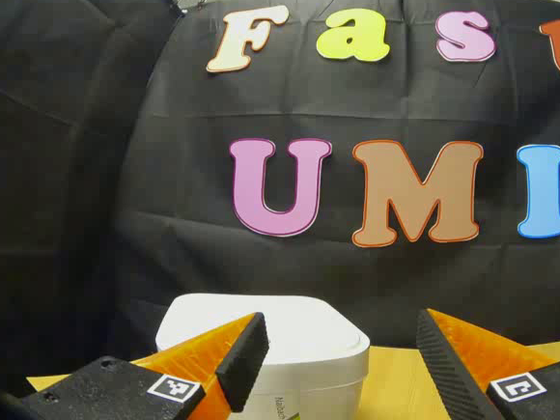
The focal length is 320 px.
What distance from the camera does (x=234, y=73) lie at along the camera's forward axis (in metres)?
0.868

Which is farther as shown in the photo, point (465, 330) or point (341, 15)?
point (341, 15)

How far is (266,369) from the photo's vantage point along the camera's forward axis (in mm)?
241

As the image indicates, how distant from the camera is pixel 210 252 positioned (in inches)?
34.82

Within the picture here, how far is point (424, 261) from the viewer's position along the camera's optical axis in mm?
697

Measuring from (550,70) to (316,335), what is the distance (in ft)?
3.076

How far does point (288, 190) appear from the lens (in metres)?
0.795

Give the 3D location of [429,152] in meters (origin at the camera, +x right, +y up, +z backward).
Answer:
(0.366, 0.158, -0.674)

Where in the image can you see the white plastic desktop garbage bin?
[298,398]

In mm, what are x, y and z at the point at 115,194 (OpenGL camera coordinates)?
(-564, 36, -932)

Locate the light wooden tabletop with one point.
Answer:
[385,407]

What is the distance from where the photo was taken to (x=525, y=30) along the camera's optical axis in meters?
0.538

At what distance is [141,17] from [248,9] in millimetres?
403

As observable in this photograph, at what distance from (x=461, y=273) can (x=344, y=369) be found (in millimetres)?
580

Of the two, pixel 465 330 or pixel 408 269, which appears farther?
pixel 408 269

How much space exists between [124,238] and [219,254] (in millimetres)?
381

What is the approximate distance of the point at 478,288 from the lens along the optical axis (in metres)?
0.655

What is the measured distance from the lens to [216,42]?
2.958 feet
